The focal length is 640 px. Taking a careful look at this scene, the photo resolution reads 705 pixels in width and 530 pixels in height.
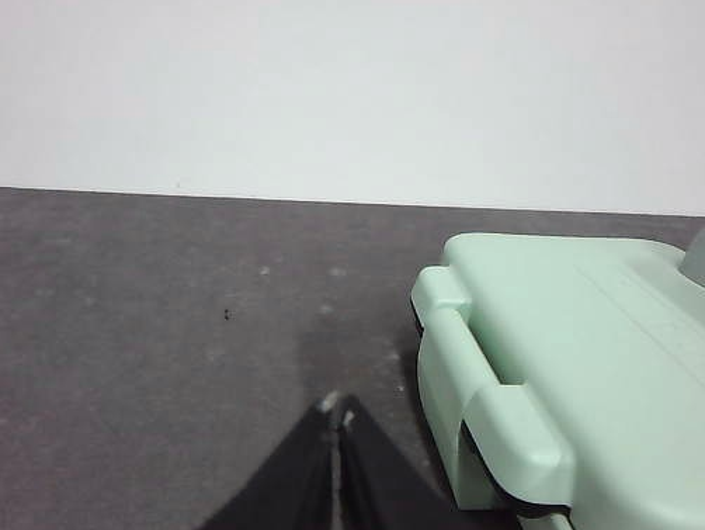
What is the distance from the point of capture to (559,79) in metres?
0.721

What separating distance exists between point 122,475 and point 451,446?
0.530 ft

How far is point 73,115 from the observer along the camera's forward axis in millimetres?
666

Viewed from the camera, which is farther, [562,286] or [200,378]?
[200,378]

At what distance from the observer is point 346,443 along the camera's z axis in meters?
0.102

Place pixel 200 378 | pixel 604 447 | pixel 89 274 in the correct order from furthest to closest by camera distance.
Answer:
pixel 89 274 > pixel 200 378 > pixel 604 447

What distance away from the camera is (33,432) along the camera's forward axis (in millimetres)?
335

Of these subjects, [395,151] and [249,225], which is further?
[395,151]

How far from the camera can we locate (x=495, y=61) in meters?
0.704

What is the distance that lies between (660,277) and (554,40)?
1.348 feet

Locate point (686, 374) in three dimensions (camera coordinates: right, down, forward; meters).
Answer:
(0.144, 0.048, 0.282)

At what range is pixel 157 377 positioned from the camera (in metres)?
0.391

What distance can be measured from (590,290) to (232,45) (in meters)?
0.465

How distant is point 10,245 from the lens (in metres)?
0.547

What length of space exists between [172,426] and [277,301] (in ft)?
0.538

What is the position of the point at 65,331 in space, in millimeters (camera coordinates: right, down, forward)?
(-194, 45, 429)

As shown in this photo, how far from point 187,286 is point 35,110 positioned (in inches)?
11.96

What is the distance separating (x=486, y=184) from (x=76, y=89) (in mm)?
466

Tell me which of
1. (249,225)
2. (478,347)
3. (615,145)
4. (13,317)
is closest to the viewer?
(478,347)

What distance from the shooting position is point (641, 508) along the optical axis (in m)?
0.213

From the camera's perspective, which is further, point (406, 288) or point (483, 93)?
point (483, 93)

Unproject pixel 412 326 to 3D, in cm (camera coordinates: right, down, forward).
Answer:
(4.5, 4.7, 48.0)

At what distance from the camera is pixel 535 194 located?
77.7 cm
